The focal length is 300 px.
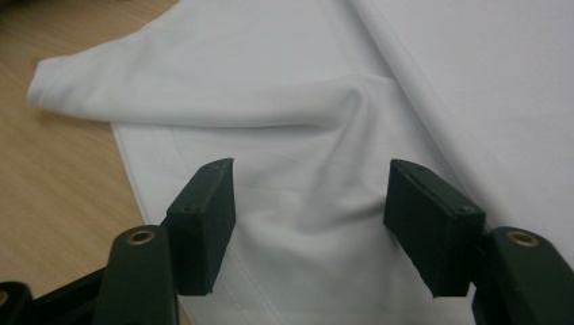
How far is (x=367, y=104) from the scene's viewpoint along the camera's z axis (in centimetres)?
13.4

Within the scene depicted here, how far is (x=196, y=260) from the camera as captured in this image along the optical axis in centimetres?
6.6

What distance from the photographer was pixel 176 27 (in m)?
0.164

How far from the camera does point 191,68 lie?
14.8cm

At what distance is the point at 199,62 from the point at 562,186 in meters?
0.167

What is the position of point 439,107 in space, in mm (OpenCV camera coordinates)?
(70, -25, 134)

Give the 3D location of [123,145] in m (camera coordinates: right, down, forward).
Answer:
(-0.070, -0.007, 0.125)

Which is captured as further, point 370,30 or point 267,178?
point 370,30

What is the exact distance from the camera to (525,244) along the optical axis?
2.34 inches

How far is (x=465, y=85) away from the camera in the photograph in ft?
0.462

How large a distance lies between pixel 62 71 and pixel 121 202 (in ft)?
0.257

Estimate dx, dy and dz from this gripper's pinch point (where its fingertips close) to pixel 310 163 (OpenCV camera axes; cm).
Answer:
(0.1, -0.6, 0.7)

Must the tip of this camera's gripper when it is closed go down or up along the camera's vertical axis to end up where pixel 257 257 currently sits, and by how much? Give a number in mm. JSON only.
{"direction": "down", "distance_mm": 26}

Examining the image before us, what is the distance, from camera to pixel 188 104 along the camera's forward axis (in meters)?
0.136

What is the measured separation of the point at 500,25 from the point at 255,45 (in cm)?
13.8

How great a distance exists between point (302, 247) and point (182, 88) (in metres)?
0.094

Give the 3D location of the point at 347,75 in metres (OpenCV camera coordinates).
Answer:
(0.030, -0.043, 0.144)

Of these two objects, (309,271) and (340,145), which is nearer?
(309,271)

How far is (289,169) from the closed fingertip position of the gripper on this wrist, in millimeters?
10

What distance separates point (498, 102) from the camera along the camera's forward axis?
135mm

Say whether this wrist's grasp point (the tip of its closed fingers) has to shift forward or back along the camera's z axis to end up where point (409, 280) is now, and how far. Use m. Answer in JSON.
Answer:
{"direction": "back", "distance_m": 0.028}

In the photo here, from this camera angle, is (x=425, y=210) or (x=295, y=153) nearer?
(x=425, y=210)

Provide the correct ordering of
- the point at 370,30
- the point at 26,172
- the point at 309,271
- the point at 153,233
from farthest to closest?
1. the point at 370,30
2. the point at 26,172
3. the point at 309,271
4. the point at 153,233

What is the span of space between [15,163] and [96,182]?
38 millimetres

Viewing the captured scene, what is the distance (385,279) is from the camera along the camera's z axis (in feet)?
0.314

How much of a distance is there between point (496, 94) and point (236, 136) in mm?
123

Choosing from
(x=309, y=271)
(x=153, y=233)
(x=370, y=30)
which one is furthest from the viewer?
(x=370, y=30)
